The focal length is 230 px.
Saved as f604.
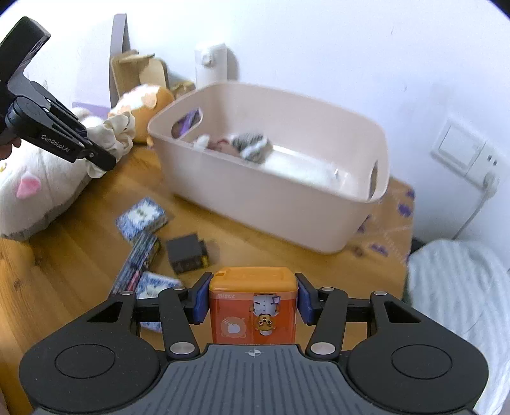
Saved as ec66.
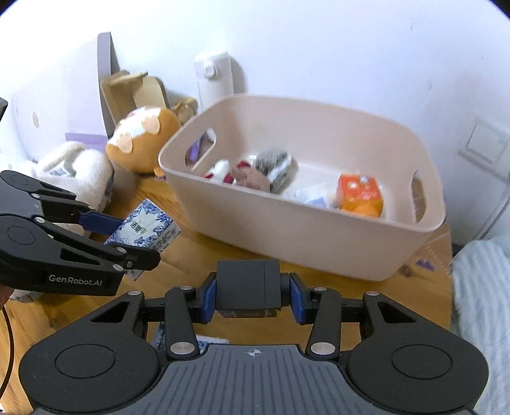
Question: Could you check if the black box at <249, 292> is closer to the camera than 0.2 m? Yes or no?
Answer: Yes.

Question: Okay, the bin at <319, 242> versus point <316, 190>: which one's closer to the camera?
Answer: The bin at <319, 242> is the nearer one.

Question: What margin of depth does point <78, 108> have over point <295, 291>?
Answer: Roughly 0.379 m farther from the camera.

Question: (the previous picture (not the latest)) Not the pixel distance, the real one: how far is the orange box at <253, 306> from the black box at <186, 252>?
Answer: approx 0.170 m

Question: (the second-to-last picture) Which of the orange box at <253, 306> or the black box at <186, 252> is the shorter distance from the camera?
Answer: Looks like the orange box.

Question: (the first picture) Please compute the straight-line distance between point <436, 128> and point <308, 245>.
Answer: Just about 0.302 m.

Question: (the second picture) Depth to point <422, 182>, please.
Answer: Somewhere near 0.226 m.

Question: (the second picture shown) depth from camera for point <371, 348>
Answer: It's about 0.052 m away.

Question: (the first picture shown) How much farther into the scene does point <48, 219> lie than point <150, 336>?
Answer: Point <48, 219> is farther by 0.063 m.

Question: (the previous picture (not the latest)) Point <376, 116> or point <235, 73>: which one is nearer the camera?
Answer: Point <376, 116> is closer to the camera.

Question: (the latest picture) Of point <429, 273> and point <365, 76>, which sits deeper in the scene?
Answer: It's point <365, 76>.

